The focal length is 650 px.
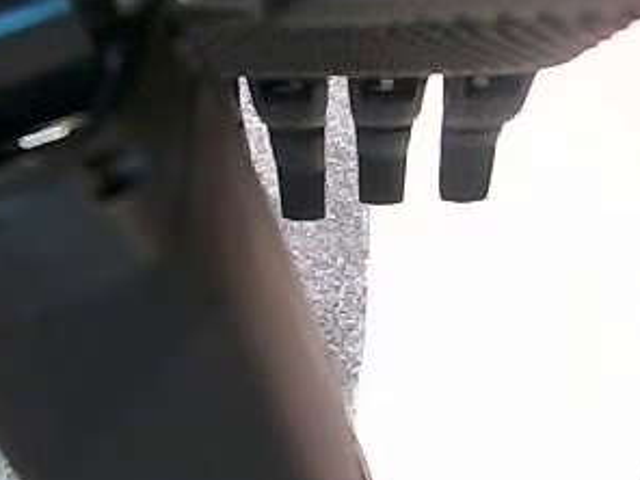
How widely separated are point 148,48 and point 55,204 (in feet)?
0.053

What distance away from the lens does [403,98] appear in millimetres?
122

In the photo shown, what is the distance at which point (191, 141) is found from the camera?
57 millimetres

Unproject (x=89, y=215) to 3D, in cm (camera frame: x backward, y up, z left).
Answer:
(-5.0, 0.2, 1.8)

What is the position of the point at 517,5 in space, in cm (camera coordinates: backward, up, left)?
(-5.9, 2.1, -1.8)

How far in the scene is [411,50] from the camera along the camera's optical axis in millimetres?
68

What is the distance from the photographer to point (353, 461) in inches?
3.17

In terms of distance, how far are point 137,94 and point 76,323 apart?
19mm

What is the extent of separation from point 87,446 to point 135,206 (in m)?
0.022

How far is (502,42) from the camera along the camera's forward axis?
6.8 cm

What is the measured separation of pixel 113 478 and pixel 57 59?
0.119 feet

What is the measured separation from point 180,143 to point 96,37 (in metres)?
0.011

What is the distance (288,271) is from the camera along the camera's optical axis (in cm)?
7.1

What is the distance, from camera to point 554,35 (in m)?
0.067

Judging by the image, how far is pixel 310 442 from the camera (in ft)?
0.219

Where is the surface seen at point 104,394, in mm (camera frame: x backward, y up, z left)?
(-54, -13, 18)

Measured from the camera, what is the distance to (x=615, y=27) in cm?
6.8
